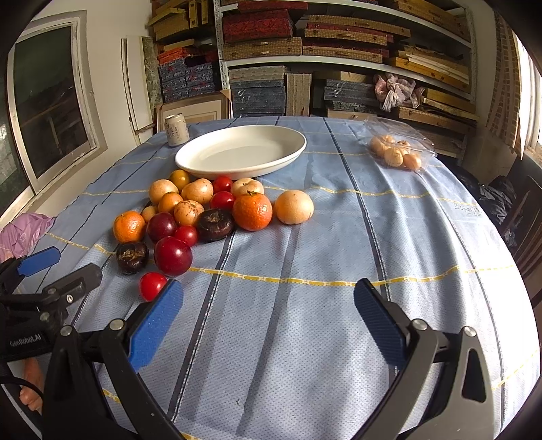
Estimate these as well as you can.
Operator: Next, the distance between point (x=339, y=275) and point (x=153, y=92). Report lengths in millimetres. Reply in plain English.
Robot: It's about 1893 mm.
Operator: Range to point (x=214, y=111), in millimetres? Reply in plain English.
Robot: 1306 mm.
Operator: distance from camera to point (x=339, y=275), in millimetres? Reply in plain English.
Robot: Around 194 mm.
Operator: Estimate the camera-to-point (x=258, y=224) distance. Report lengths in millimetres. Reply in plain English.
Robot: Roughly 234 mm.
